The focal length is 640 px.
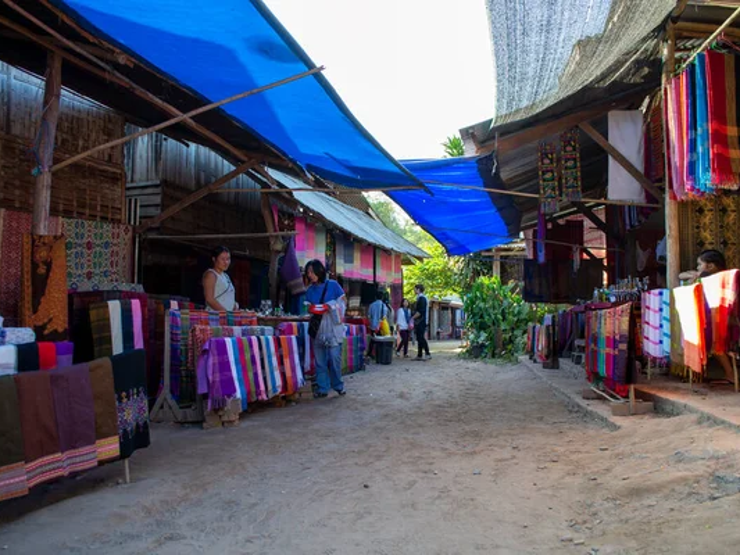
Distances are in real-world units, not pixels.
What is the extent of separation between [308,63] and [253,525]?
10.9ft

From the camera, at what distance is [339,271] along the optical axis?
44.8 ft

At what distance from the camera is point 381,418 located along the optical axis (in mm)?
6511

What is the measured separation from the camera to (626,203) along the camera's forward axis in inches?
340

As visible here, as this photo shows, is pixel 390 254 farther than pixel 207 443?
Yes

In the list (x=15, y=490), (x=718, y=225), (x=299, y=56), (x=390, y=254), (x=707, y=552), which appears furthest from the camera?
(x=390, y=254)

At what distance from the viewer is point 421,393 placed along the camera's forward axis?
8665 mm

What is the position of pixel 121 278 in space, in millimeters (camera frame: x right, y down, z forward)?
(-3123, 9, 8112)

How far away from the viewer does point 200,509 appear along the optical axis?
3.51 meters

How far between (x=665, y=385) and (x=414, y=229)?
63.2 m

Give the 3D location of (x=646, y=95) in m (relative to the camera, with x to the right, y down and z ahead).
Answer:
(3.69, -2.44, 8.44)

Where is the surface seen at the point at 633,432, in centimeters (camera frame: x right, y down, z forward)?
(206, 121, 494)

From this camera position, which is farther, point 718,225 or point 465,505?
point 718,225

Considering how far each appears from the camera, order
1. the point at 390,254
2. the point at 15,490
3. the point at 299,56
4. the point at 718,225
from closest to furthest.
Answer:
the point at 15,490, the point at 299,56, the point at 718,225, the point at 390,254

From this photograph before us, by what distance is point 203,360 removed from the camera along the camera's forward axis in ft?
19.1

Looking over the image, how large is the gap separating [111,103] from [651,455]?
7122 mm

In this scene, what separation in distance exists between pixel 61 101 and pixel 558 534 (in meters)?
6.94

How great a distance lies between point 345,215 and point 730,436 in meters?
11.1

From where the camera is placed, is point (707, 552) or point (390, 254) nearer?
point (707, 552)

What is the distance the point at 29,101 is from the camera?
716 cm

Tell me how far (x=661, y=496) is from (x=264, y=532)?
2.03 m

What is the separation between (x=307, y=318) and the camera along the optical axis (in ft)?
29.3

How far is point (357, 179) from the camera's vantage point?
8640 mm
